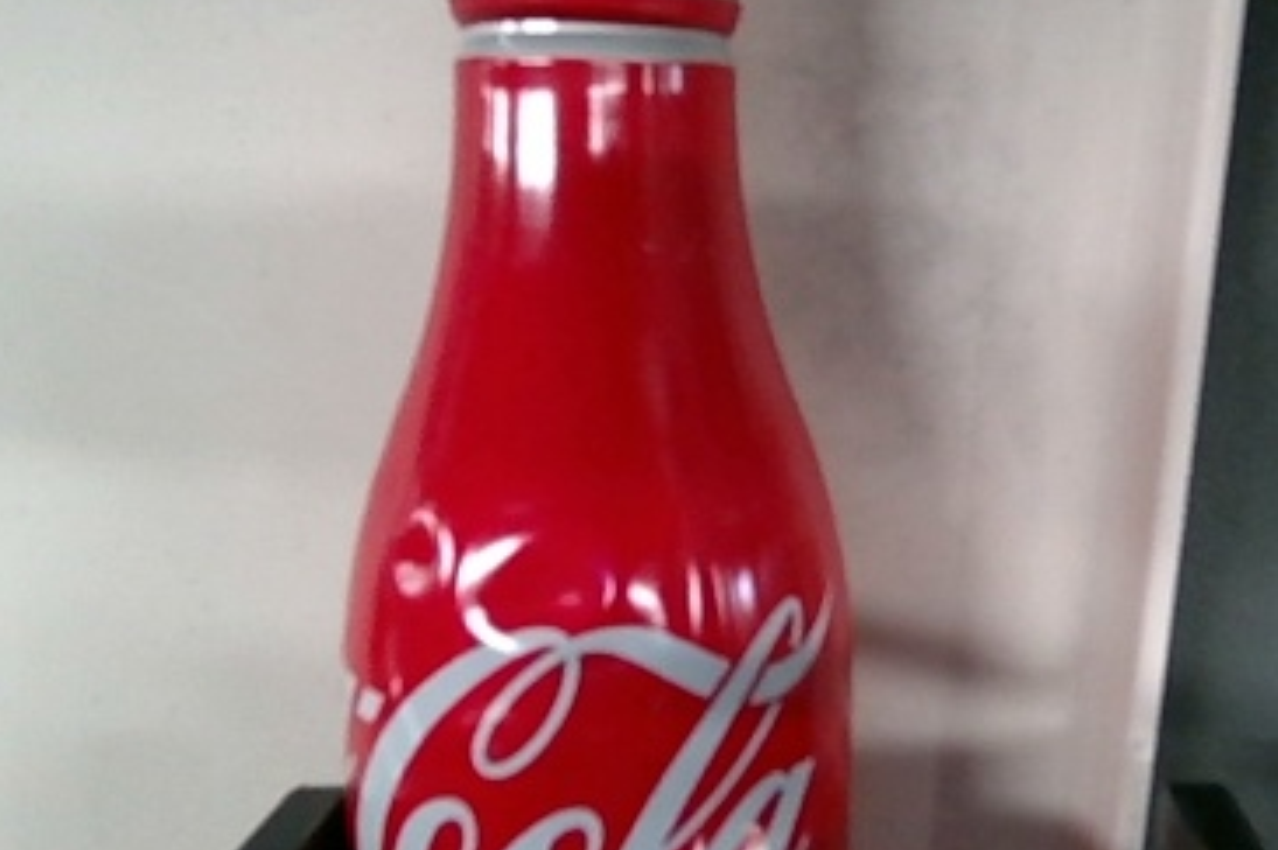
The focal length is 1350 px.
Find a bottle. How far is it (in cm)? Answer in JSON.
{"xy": [600, 582], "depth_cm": 12.0}
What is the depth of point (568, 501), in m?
0.12
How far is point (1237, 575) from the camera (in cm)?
16.9
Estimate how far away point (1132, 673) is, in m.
0.17
